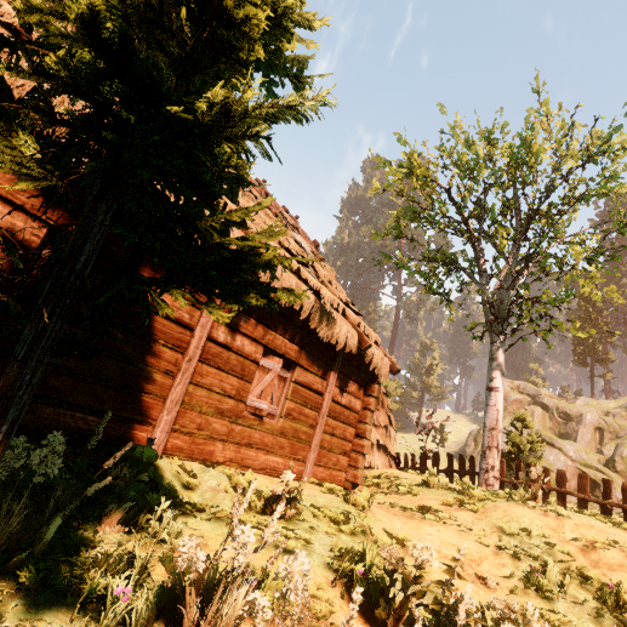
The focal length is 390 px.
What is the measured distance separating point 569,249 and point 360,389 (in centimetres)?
976

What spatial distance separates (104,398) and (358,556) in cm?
370

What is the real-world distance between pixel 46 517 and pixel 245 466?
445cm

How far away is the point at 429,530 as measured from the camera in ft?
22.4

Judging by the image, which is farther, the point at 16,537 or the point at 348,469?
the point at 348,469

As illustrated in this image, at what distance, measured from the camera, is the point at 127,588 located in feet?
9.35

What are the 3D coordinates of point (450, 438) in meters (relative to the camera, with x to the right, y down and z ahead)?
(22.22, 20.19, 63.38)

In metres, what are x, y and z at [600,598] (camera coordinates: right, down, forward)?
(4.10, 4.06, 5.63)

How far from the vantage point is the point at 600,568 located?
250 inches

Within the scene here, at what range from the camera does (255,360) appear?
7.28m

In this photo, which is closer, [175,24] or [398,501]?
[175,24]

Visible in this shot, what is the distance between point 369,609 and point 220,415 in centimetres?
360

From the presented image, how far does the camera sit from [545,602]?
533 cm

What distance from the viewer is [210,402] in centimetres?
648

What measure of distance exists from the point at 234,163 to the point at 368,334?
370 inches

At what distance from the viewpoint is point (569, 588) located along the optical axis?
5.73m

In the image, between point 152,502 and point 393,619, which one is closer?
point 393,619

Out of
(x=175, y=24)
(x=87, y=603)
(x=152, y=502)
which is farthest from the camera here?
(x=152, y=502)

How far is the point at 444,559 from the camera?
5.92 meters

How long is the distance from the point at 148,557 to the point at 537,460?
630 inches

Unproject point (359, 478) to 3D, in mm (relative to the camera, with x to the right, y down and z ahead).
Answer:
(1158, 4128, 9866)

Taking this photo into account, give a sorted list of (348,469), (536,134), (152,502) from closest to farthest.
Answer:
(152,502) → (348,469) → (536,134)

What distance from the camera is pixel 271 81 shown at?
12.4 ft
